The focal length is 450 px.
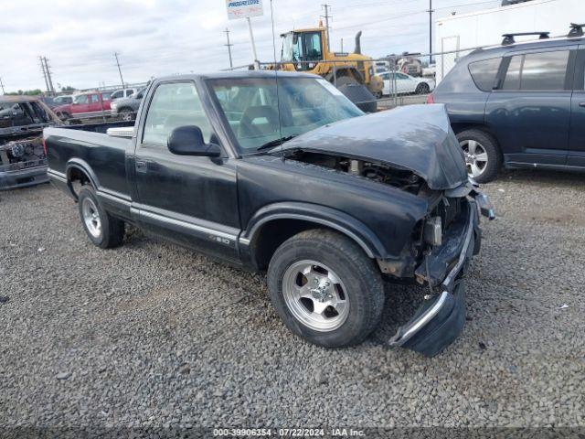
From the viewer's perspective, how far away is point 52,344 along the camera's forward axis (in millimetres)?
3197

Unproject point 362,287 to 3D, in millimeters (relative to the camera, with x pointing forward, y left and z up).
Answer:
(2654, -414, -403)

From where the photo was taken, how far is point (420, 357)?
2.85 metres

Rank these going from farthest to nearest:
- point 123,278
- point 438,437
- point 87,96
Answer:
point 87,96
point 123,278
point 438,437

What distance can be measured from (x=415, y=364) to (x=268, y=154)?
1.72m

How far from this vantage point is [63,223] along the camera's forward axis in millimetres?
6078

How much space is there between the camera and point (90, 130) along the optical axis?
6043 mm

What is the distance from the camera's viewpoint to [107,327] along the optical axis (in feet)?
11.1

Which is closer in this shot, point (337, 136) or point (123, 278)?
point (337, 136)

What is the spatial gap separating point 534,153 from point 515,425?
4.58 m

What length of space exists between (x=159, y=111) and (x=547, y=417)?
3.50 meters

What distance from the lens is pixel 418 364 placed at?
9.11ft

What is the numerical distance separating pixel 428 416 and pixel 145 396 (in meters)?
1.61

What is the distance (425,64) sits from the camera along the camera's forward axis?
4122cm

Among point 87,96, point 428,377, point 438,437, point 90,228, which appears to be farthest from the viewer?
point 87,96

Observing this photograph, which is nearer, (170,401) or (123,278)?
(170,401)

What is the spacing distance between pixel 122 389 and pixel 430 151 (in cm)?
241

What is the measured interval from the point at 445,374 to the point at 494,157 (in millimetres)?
4426

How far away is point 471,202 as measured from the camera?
352cm

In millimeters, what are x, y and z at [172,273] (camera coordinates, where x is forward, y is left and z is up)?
(4262, 1143, -508)

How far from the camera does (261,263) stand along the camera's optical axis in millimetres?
3252

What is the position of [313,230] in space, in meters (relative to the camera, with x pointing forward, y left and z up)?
(2.90, -0.14, -0.07)

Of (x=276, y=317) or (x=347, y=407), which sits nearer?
(x=347, y=407)
